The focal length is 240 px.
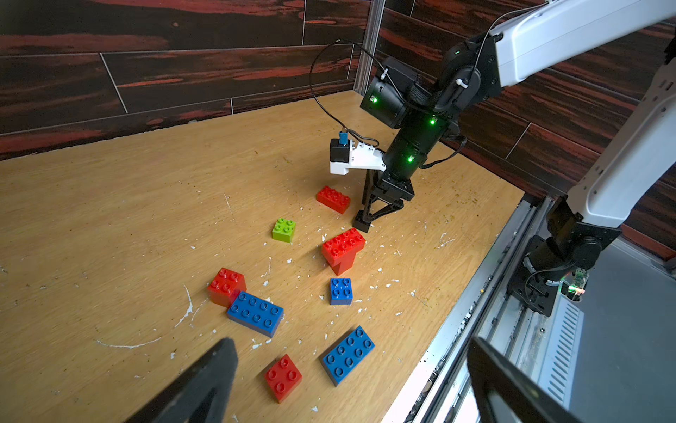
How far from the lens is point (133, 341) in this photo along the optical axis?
0.277 m

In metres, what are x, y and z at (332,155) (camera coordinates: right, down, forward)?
(-0.020, -0.085, 0.375)

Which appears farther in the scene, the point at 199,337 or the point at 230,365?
the point at 199,337

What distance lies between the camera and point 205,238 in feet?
1.259

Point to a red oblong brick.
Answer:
[333, 198]

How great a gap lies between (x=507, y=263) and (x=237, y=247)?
51.5 centimetres

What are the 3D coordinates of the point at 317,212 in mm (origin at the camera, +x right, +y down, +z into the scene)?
(-56, -2, 470)

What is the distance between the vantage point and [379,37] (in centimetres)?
85.0

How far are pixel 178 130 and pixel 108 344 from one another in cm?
44.9

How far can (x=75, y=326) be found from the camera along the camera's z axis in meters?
0.277

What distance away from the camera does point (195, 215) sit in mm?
409

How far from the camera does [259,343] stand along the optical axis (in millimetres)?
300

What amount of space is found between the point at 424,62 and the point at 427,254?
63.7cm

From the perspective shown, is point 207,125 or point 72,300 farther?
point 207,125

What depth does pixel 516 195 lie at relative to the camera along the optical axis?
65.0 cm

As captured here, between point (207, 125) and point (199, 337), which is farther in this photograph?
point (207, 125)

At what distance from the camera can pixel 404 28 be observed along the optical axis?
78.0cm

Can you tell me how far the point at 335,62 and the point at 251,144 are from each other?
45.8cm
